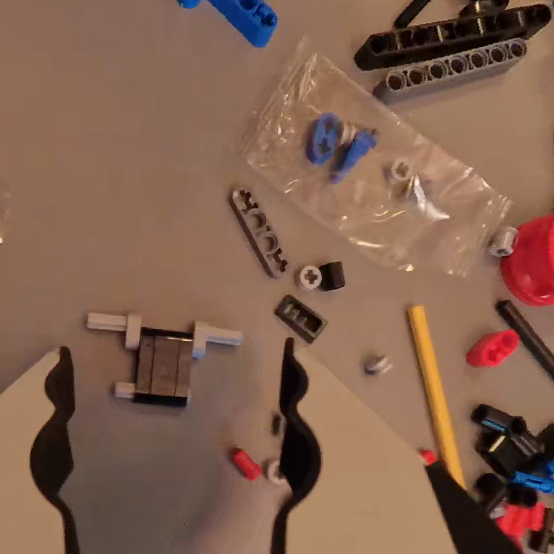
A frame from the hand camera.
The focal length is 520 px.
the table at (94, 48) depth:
17.6 centimetres
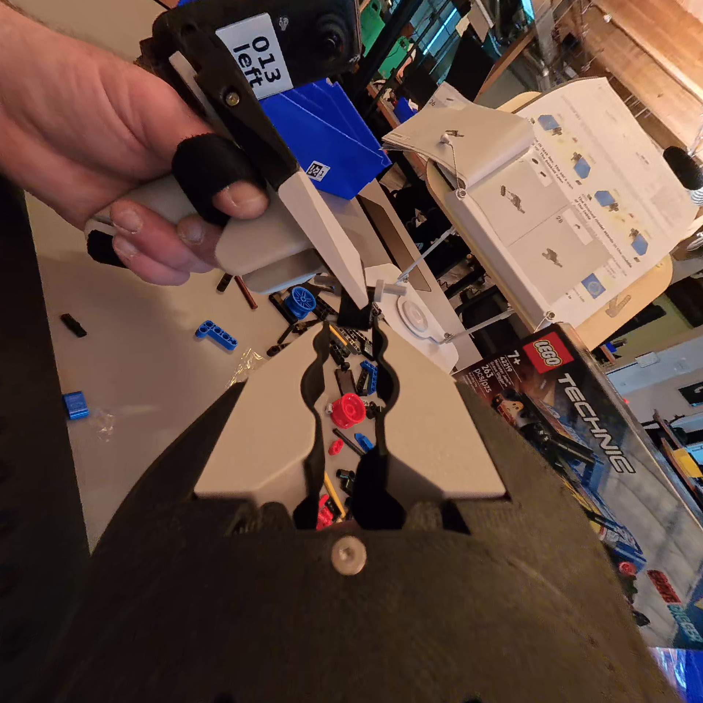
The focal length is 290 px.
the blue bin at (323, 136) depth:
42.2 centimetres
